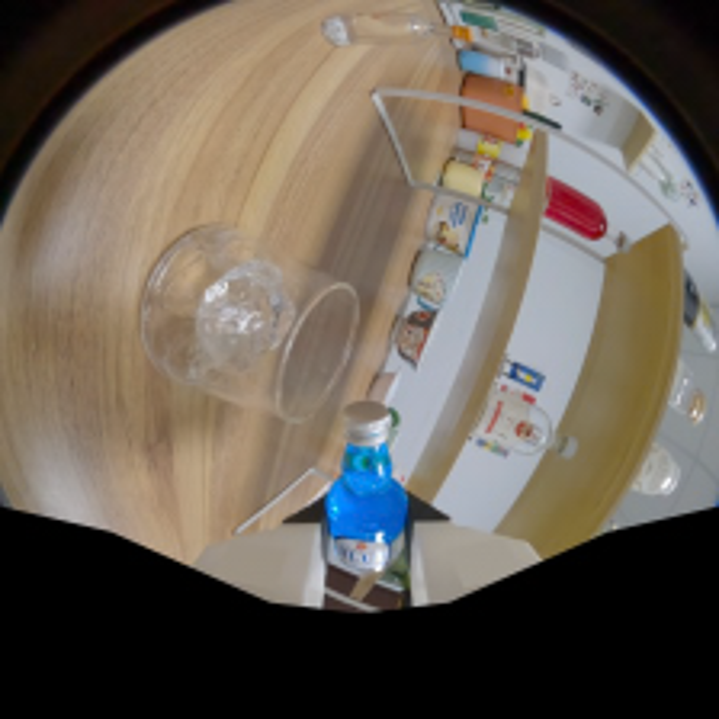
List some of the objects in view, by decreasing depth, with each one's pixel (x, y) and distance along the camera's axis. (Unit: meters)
small blue box: [521, 373], 1.796 m
yellow container: [463, 178], 0.487 m
wooden shelf: [492, 329], 0.170 m
clear drinking glass: [223, 316], 0.090 m

